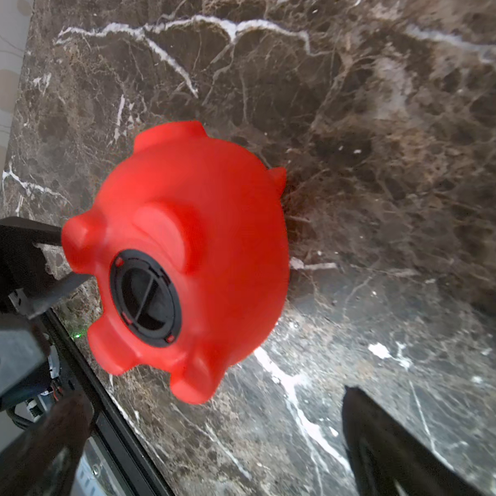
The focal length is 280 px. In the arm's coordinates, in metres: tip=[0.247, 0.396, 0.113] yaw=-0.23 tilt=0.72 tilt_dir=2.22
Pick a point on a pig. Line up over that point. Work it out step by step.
Pig: pixel (205, 240)
Where the gripper would land: (303, 327)
Error right in the picture ~ -0.006 m
Error up in the picture ~ 0.053 m
Picture right, in the arm's axes = (cos(yaw), sin(yaw)) = (cos(-0.23), sin(-0.23)) = (0.974, -0.228)
Picture up, in the arm's axes = (-sin(yaw), cos(yaw)) = (0.228, 0.974)
Move = error right * picture right + error up * picture up = -0.006 * (0.974, -0.228) + 0.053 * (0.228, 0.974) = (0.006, 0.053) m
Target = tip + move = (0.247, 0.396) + (0.006, 0.053) = (0.253, 0.449) m
Distance to move = sqrt(0.006**2 + 0.053**2) = 0.053 m
Lined up already (within 0.02 m)? 0.053 >= 0.02, so no
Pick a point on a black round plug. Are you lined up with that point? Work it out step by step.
Black round plug: pixel (145, 299)
Where the gripper would land: (303, 327)
Error right in the picture ~ -0.040 m
Error up in the picture ~ 0.029 m
Picture right, in the arm's axes = (cos(yaw), sin(yaw)) = (cos(-0.23), sin(-0.23)) = (0.974, -0.228)
Picture up, in the arm's axes = (-sin(yaw), cos(yaw)) = (0.228, 0.974)
Move = error right * picture right + error up * picture up = -0.040 * (0.974, -0.228) + 0.029 * (0.228, 0.974) = (-0.032, 0.037) m
Target = tip + move = (0.247, 0.396) + (-0.032, 0.037) = (0.215, 0.433) m
Distance to move = sqrt((-0.032)**2 + 0.037**2) = 0.049 m
Lined up (within 0.02 m)? 0.049 >= 0.02, so no
